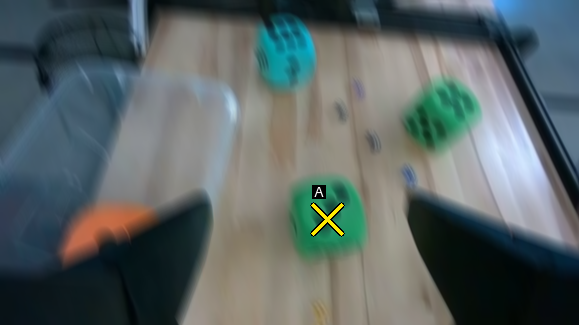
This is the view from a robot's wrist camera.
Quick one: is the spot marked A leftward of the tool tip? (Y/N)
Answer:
N
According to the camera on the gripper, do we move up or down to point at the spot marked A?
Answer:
down
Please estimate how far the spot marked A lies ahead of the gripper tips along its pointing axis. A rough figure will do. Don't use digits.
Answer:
nineteen centimetres
